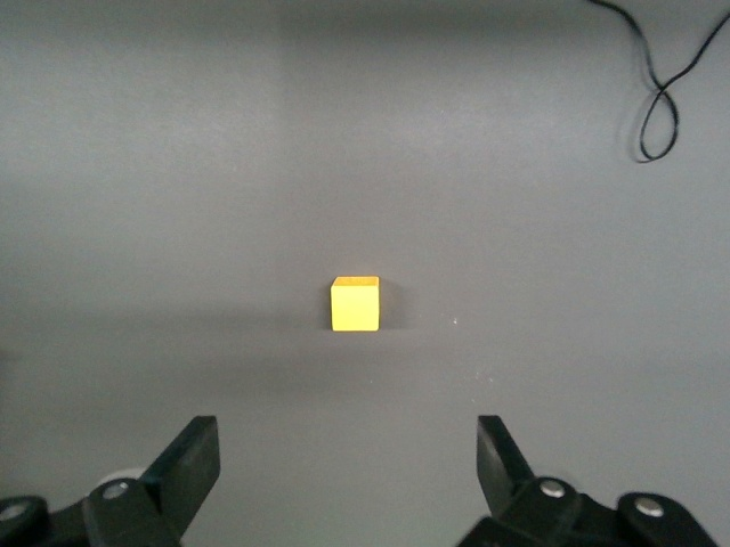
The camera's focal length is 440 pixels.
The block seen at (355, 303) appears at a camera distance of 47 cm.
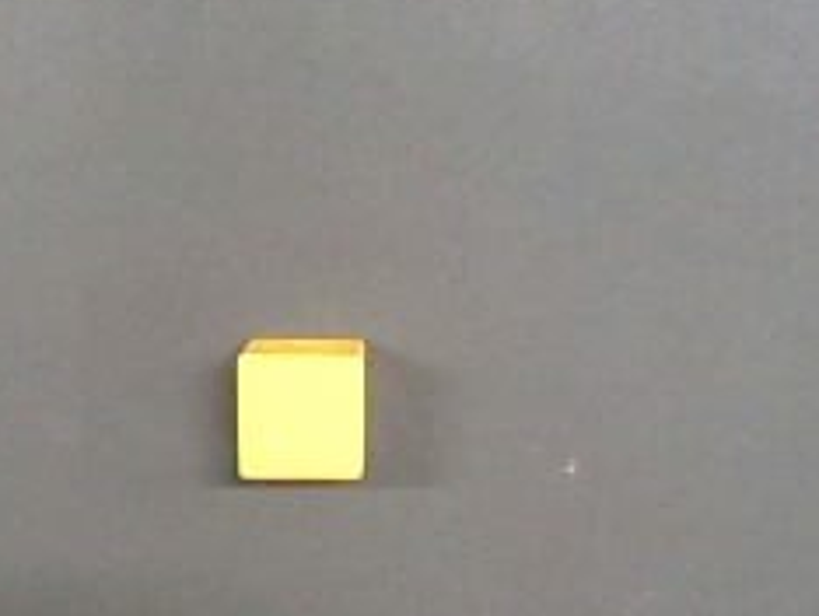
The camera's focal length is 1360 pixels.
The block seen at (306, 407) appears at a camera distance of 54 cm.
